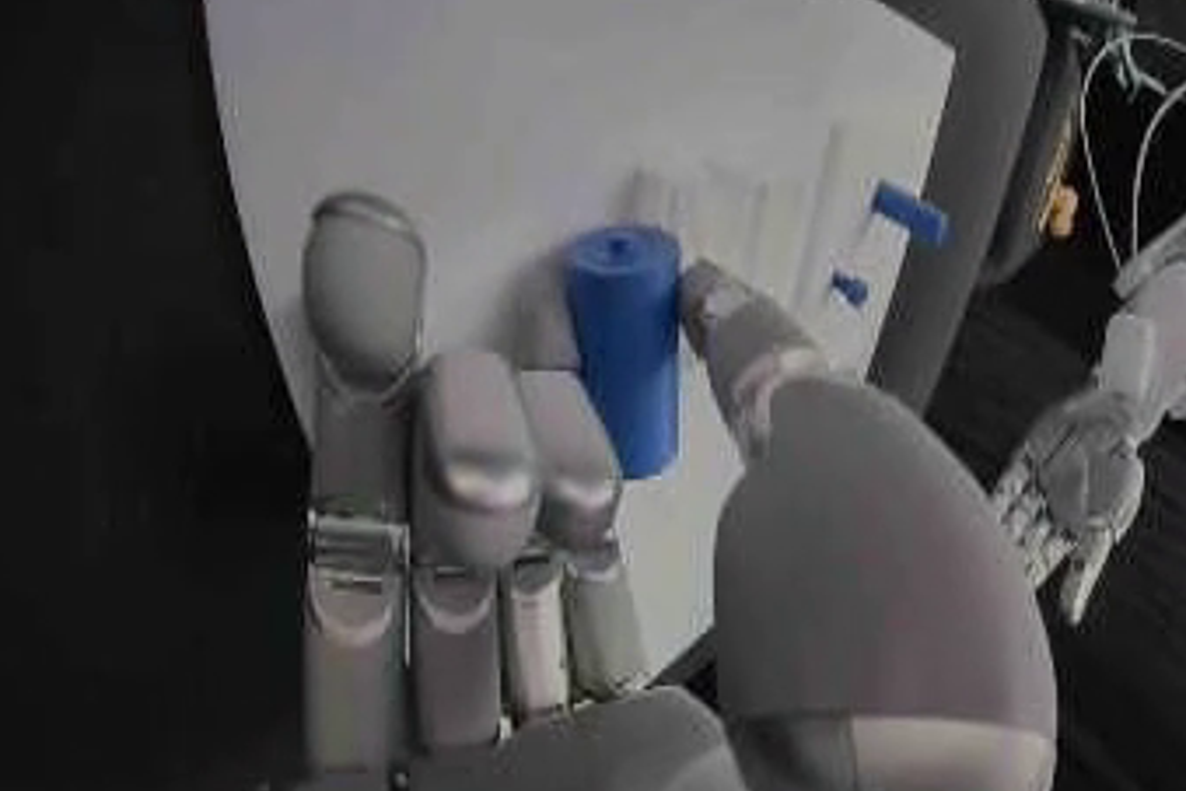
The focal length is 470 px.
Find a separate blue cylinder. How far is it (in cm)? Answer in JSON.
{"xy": [624, 281], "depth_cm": 12.7}
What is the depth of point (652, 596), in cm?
28.7
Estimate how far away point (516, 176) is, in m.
0.116
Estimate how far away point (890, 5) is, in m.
0.185
